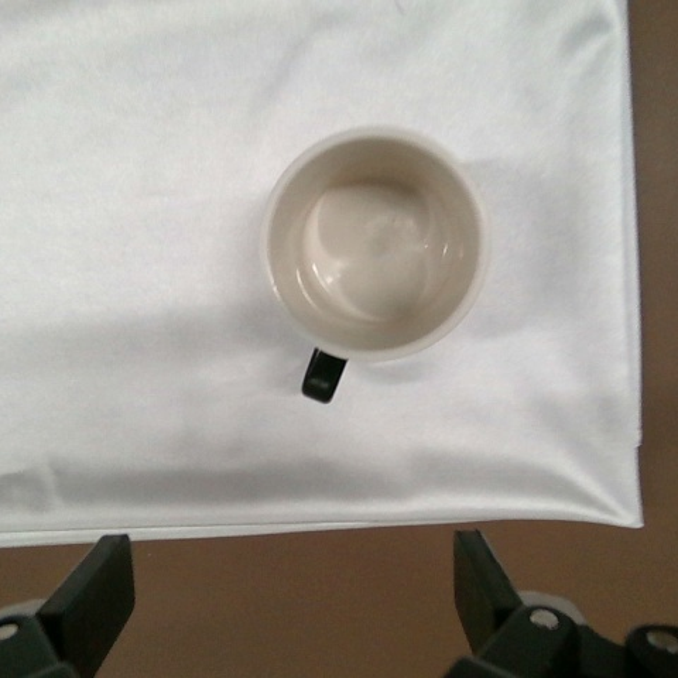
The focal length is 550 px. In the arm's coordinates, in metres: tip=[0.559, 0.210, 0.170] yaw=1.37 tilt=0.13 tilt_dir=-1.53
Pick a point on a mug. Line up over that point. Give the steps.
Mug: at (377, 252)
Where the gripper would land: (343, 403)
Offset right in the picture: about 0.020 m
Offset up in the picture: about 0.088 m
Picture right, in the arm's axes = (cos(yaw), sin(yaw)) = (cos(1.37), sin(1.37)) = (0.199, 0.980)
Picture up, in the arm's axes = (-sin(yaw), cos(yaw)) = (-0.980, 0.199)
Move = offset right * picture right + offset up * picture up = 0.020 * (0.199, 0.980) + 0.088 * (-0.980, 0.199) = (-0.082, 0.037) m
Target = tip + move = (0.559, 0.210) + (-0.082, 0.037) = (0.477, 0.247) m
Distance to move = sqrt((-0.082)^2 + 0.037^2) = 0.090 m
Lined up already (within 0.02 m)? 0.090 >= 0.02, so no
